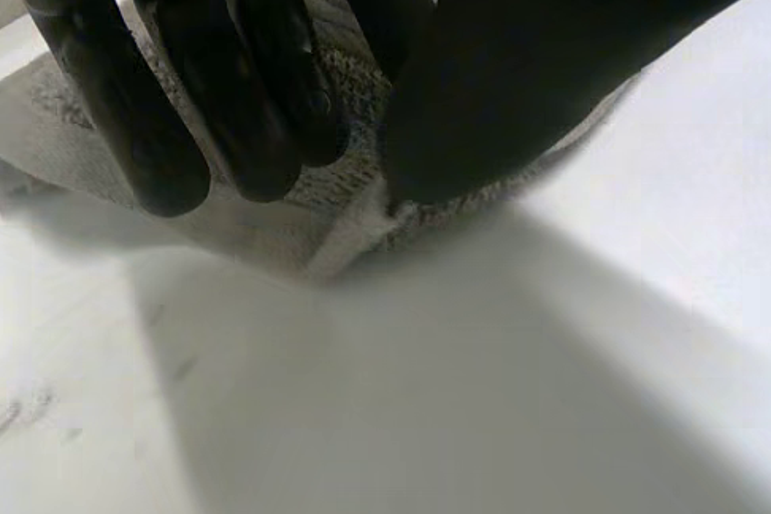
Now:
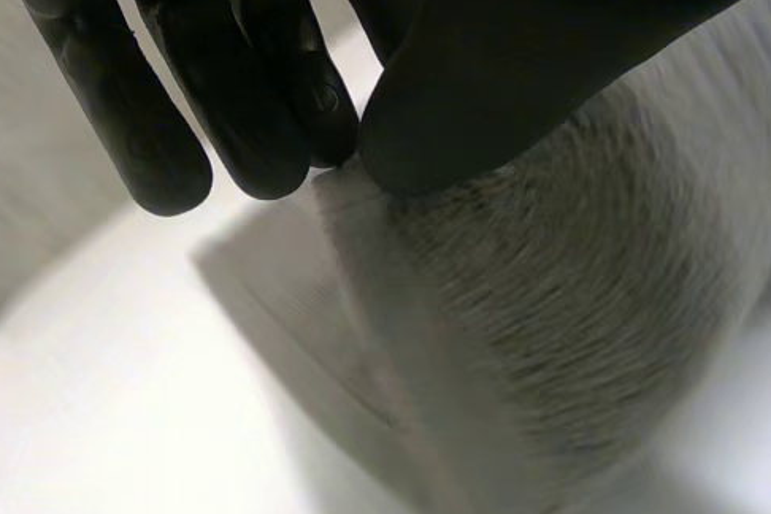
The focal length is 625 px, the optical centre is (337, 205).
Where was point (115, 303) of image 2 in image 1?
out of view
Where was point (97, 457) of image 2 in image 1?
out of view
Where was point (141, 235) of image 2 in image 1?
out of view
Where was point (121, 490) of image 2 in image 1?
out of view
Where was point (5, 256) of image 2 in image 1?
out of view
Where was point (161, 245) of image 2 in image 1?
out of view
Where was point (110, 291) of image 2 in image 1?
out of view
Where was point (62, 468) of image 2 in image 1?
out of view
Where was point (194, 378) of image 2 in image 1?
out of view
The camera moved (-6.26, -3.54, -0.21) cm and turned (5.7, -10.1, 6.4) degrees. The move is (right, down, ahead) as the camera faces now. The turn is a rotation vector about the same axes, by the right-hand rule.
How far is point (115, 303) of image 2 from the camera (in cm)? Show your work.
Same point in image 1: out of view, so can't triangulate
Estimated depth ≈ 45.7 cm
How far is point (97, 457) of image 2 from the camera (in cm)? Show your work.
Same point in image 1: out of view, so can't triangulate
Estimated depth ≈ 30.8 cm
